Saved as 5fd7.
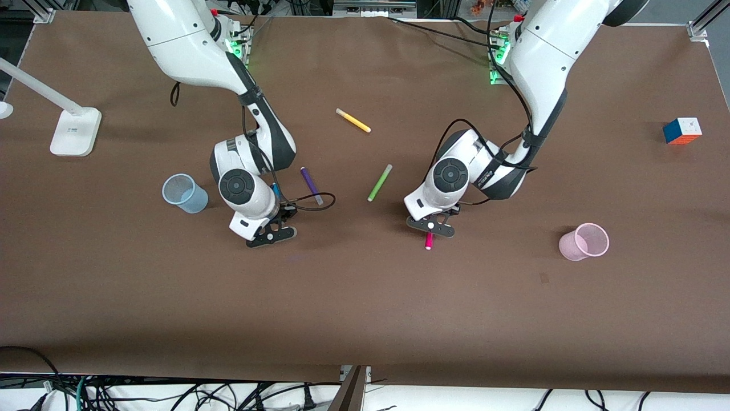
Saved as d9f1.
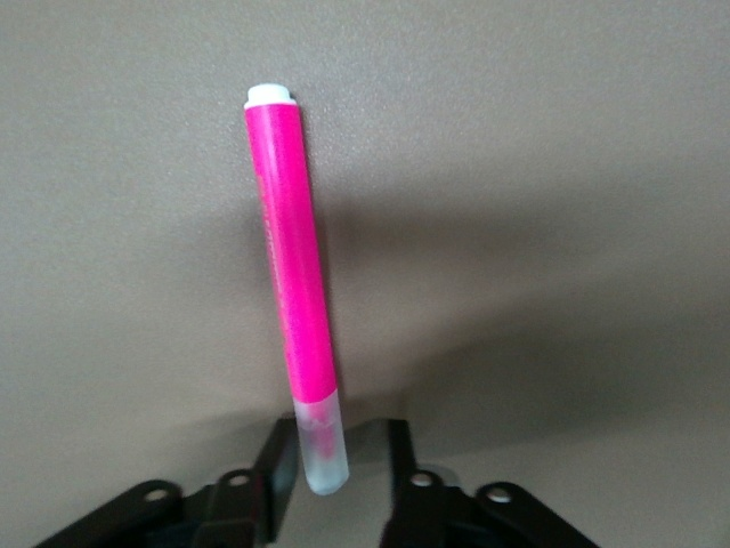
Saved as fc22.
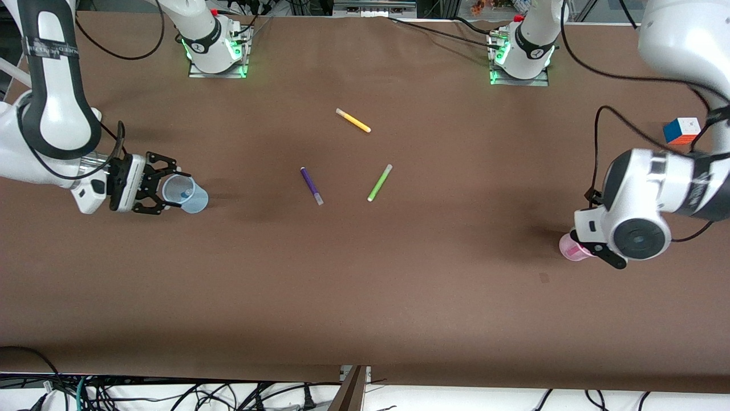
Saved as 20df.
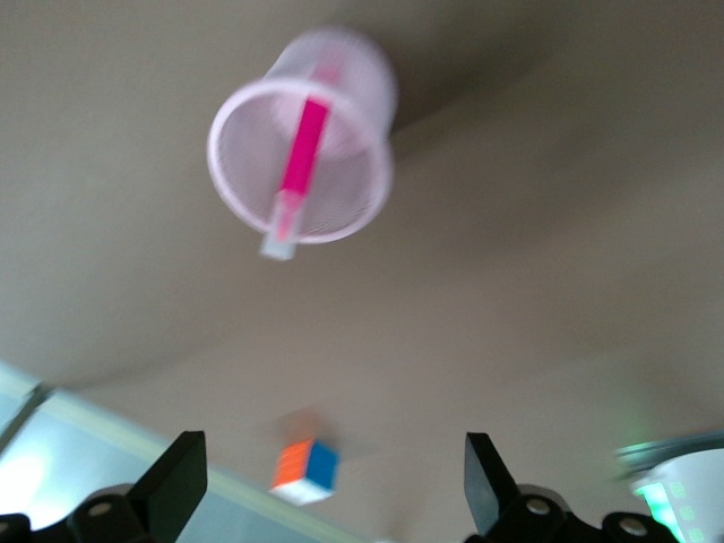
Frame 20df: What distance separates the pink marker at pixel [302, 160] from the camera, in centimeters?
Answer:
24.7 centimeters.
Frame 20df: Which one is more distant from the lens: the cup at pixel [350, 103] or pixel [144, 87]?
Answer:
Pixel [144, 87].
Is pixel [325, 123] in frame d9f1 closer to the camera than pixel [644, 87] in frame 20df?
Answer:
Yep.
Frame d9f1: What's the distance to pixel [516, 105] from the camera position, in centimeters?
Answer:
12.7 centimeters.
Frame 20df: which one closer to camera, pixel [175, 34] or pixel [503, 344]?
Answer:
Pixel [175, 34].
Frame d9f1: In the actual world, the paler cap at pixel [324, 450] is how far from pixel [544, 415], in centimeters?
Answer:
7.9 centimeters.
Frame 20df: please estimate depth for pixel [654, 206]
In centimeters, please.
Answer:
31.6 centimeters.
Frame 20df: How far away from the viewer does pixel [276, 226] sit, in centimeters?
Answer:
24.3 centimeters.
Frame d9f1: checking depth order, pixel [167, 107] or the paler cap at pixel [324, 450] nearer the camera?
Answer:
Pixel [167, 107].
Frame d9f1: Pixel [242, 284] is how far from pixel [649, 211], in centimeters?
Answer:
13.0 centimeters.
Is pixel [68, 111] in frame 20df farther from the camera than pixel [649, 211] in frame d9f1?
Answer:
Yep.
